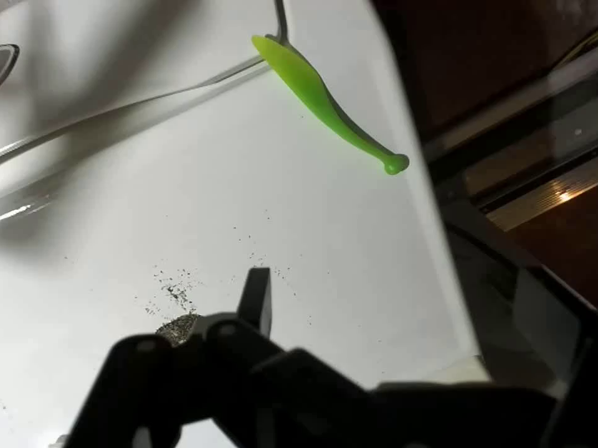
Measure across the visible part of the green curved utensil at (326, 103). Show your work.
Real span ≈ 17.8 cm
Opposite edges: (255, 35), (399, 172)
Span in pixels = √((399 − 255)² + (172 − 35)²) = 199 px
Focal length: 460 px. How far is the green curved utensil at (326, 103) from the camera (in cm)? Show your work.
Distance = focal length × real span / span in pixels = 460 × 17.8 / 199 = 41.1 cm
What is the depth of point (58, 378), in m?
0.484
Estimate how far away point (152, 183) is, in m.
0.409
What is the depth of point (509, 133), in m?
1.279
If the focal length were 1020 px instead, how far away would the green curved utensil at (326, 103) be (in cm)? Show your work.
Distance = focal length × real span / span in pixels = 1020 × 17.8 / 199 = 91.2 cm
